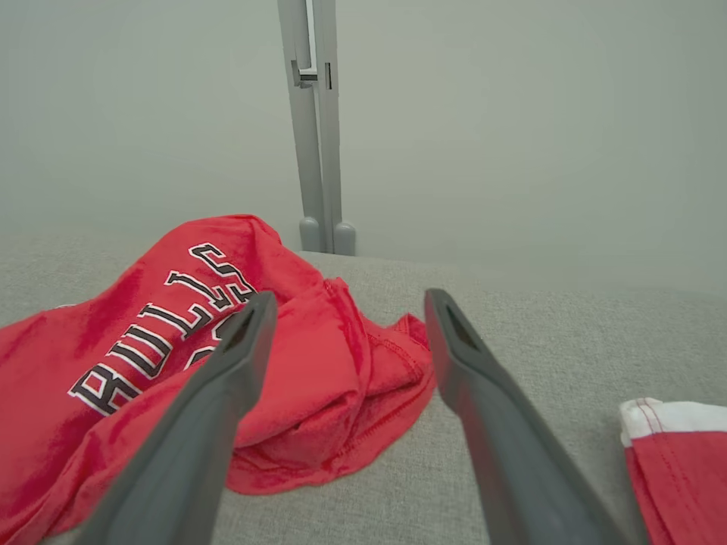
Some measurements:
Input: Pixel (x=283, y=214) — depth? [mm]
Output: 706 mm.
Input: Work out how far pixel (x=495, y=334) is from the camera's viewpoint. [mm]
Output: 306 mm, roughly.
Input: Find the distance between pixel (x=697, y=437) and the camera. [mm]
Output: Roughly 199 mm from the viewpoint.
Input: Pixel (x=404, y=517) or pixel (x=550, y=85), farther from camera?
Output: Pixel (x=550, y=85), I'd say.
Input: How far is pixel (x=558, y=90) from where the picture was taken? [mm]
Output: Close to 502 mm.
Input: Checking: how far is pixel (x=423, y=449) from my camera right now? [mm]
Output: The depth is 229 mm.
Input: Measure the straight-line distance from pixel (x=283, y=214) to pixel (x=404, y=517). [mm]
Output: Roughly 587 mm.
